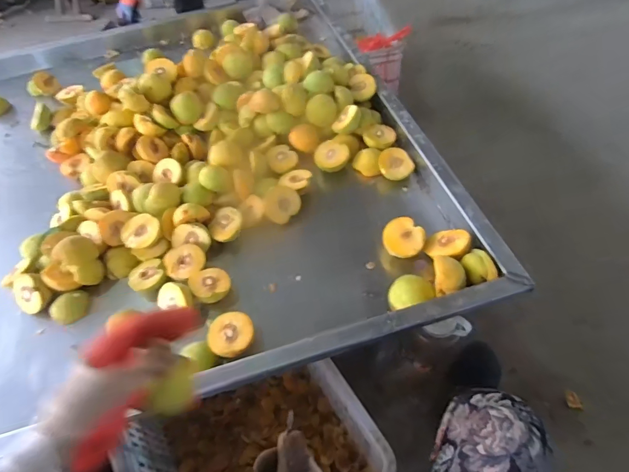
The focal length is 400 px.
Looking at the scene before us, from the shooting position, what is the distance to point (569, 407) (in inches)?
32.10

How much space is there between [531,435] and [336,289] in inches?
11.64

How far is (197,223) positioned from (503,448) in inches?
20.23

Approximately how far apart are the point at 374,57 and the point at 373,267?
0.911 m

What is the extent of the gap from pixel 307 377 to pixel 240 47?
2.431 feet

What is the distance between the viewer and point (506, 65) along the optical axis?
5.935 ft

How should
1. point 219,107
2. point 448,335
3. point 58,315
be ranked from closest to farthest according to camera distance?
point 58,315, point 448,335, point 219,107

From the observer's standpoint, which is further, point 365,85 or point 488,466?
point 365,85

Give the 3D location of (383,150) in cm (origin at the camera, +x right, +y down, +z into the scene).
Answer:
(12.8, -15.9, 73.7)

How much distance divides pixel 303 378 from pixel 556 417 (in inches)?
20.57

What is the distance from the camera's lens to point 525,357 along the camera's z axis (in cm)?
87.6

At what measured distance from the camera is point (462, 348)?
2.994 ft

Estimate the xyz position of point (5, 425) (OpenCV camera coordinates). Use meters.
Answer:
(-0.421, 0.258, 0.537)

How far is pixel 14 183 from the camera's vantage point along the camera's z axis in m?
0.832

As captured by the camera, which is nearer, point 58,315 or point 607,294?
point 58,315

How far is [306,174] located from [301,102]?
16.1 centimetres

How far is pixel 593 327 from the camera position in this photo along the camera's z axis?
3.345ft

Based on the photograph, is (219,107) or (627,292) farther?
(627,292)

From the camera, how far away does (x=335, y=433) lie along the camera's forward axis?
0.782 m

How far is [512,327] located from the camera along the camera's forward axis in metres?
0.894

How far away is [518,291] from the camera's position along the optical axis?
51.7 cm

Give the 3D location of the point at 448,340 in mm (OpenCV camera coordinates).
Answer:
(257, 201, 763)

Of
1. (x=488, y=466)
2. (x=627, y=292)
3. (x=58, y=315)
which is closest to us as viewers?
(x=488, y=466)
